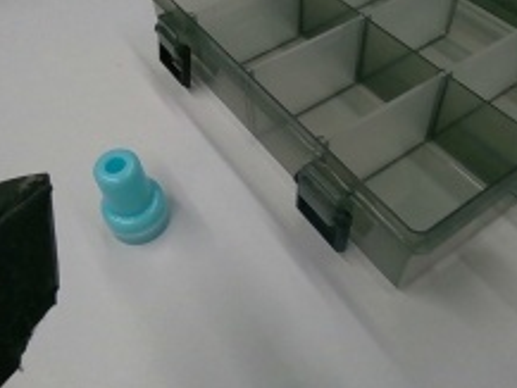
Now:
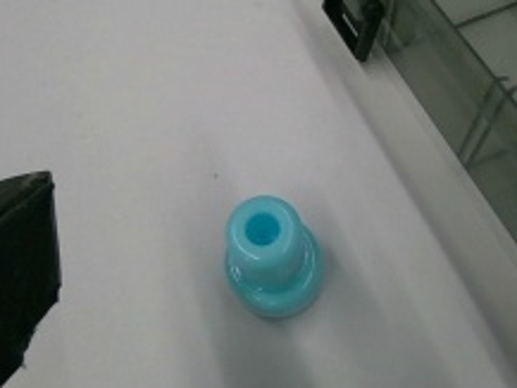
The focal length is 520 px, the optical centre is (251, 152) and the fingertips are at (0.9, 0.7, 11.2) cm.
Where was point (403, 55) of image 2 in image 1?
[215, 81]
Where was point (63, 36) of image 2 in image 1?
out of view
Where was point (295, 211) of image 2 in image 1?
[136, 156]
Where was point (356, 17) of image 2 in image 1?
[176, 58]
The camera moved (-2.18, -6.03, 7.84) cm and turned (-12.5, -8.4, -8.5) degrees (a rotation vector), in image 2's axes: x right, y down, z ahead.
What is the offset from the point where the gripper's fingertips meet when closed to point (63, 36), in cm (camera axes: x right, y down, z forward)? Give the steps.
In image 1: out of view, so can't triangulate
Estimated depth ≈ 20.4 cm
Right of the camera = (x − centre x) × depth / focal length = (63 − 251) × 20.4 / 520 = -7.4 cm
Down from the camera = (y − centre y) × depth / focal length = (36 − 152) × 20.4 / 520 = -4.6 cm
From the fingertips = (right, down, depth) − fingertips = (-7.4, -4.6, 20.4) − (0.9, 0.7, 11.2) = (-8.3, -5.3, 9.2) cm
Is that point where the fingertips would close? no
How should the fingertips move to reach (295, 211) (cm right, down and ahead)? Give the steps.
In image 1: (136, 156)
Lens distortion: small
Without the rotation = (136, 156) rotated by (12.5, 8.4, 8.5) degrees = (221, 31)
Shift in y = 31 − 211 = -180 px
Pixels from centre = 31 − 152 = -121 px
Depth = (focal length × move down − pixels from centre × move ahead) / shift = (520 × (-6.03) − (-121) × 7.84) / (-180) = (-3135.6 − (-948.64)) / (-180) = -2186.96 / (-180) = 12.1 cm
Right of the camera = (x − centre x) × depth / focal length = (295 − 251) × 12.1 / 520 = 1.0 cm
Down from the camera = (y − centre y) × depth / focal length = (211 − 152) × 12.1 / 520 = 1.4 cm
From the fingertips = (right, down, depth) − fingertips = (1.0, 1.4, 12.1) − (0.9, 0.7, 11.2) = (0.1, 0.7, 0.9) cm
Is that point where the fingertips would close? maybe
